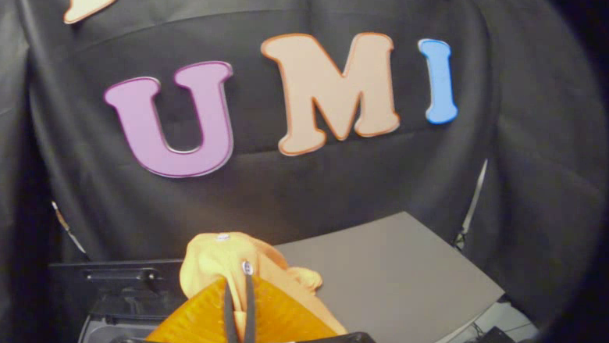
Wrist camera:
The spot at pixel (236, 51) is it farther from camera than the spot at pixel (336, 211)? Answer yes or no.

No

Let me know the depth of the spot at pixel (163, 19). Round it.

40 centimetres

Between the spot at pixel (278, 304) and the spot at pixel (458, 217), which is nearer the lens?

The spot at pixel (278, 304)

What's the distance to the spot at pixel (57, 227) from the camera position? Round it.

41 centimetres

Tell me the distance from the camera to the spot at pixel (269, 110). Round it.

56 centimetres

